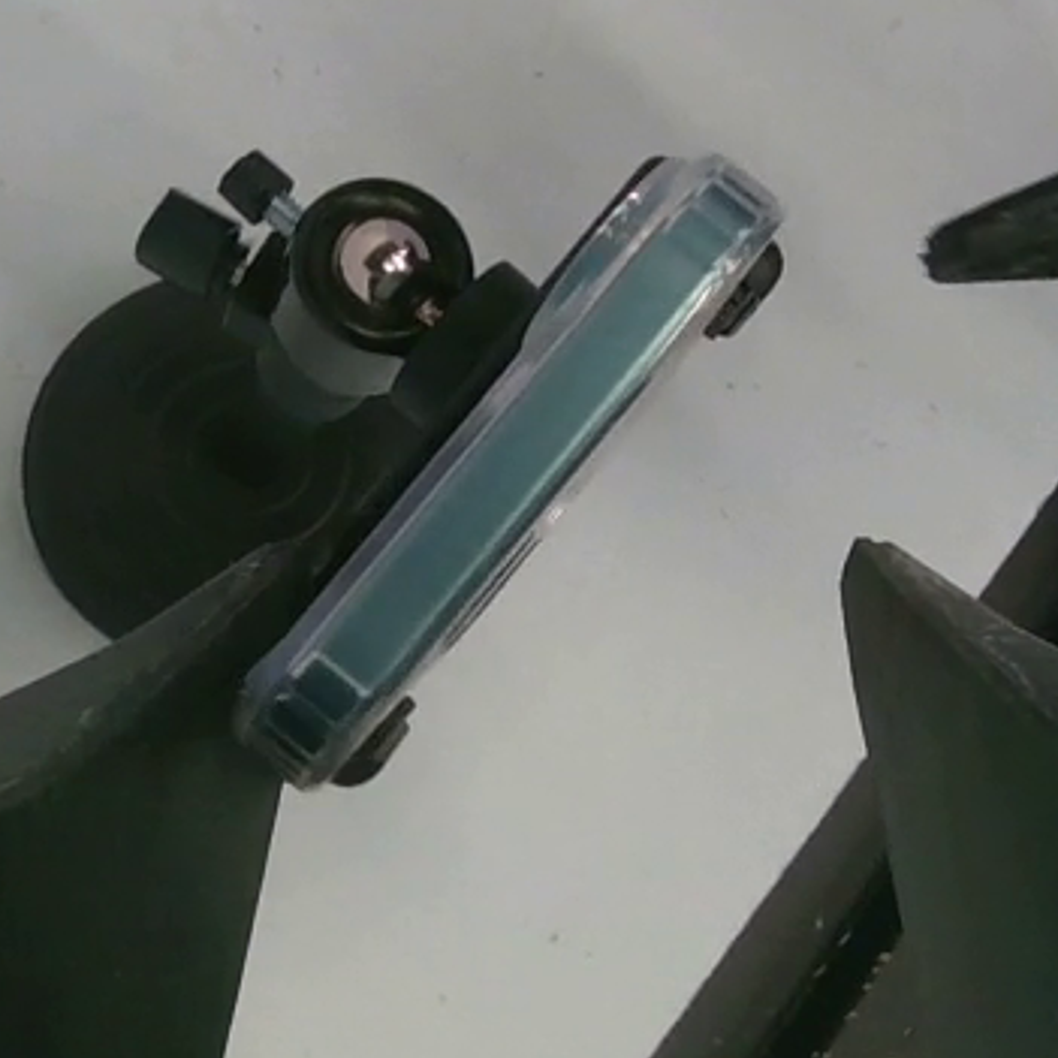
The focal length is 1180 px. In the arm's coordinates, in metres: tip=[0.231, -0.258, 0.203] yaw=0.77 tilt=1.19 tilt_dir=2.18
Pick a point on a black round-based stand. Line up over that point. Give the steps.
Black round-based stand: at (167, 471)
Spot straight below the gripper: (332, 656)
Offset right in the picture ≈ -0.047 m
Offset up in the picture ≈ 0.046 m
Picture right, in the arm's axes = (cos(yaw), sin(yaw)) = (cos(0.77), sin(0.77)) = (0.718, 0.696)
Picture up, in the arm's axes = (-sin(yaw), cos(yaw)) = (-0.696, 0.718)
Move = offset right × picture right + offset up × picture up = -0.047 × (0.718, 0.696) + 0.046 × (-0.696, 0.718) = (-0.066, 0.000) m
Target = tip + move = (0.231, -0.258) + (-0.066, 0.000) = (0.165, -0.258) m
Distance to move = √((-0.066)² + 0.000²) = 0.066 m
Lined up to begin with (within 0.02 m)? 0.066 ≥ 0.02, so no
